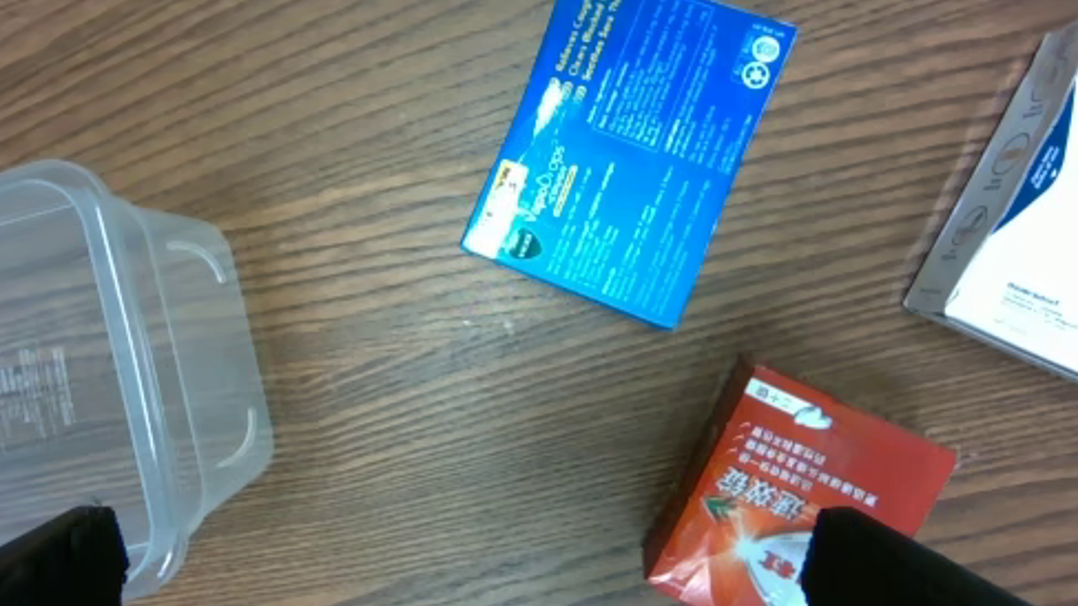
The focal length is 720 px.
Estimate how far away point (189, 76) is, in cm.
31.2
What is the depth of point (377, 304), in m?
0.298
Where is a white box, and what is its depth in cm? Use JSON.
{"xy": [1059, 222], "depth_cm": 22.1}
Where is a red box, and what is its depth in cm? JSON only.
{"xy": [793, 509], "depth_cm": 24.1}
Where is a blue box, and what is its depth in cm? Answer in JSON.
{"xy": [627, 144], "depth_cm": 25.1}
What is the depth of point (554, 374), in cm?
28.5
